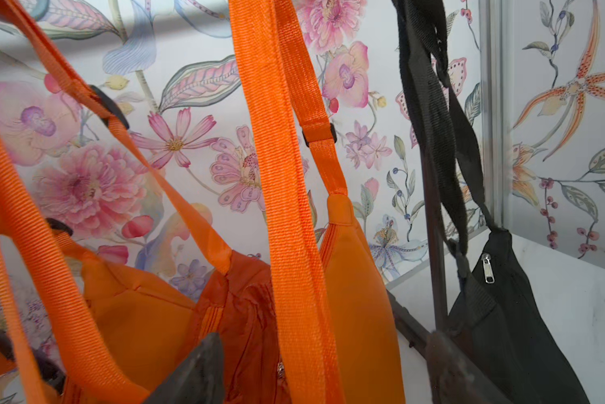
Input: How much more must the gripper move forward for its fingers to be level with the strap at (306, 338) (metres)?
Output: About 0.029 m
